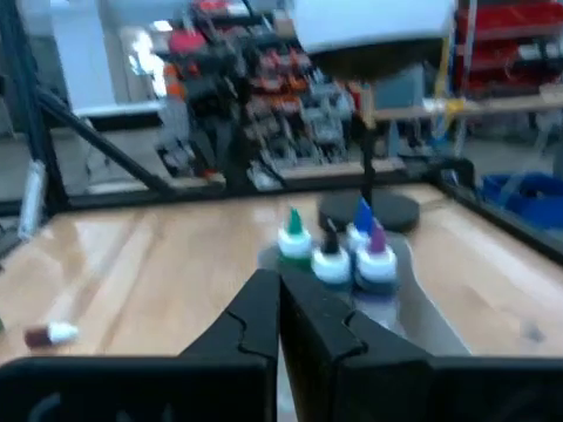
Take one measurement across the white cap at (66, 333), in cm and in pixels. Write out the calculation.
True span ≈ 2.7 cm
Edge pixels: (48, 333), (77, 333)
Span in pixels = 77 − 48 = 29 px
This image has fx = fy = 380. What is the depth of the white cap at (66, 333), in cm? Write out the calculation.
Depth = focal length × true span / span in pixels = 380 × 2.7 / 29 = 35.4 cm
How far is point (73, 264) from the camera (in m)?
0.533
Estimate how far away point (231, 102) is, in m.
0.534
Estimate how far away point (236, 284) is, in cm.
44.9
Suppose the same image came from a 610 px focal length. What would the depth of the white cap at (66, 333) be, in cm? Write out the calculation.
Depth = focal length × true span / span in pixels = 610 × 2.7 / 29 = 56.8 cm
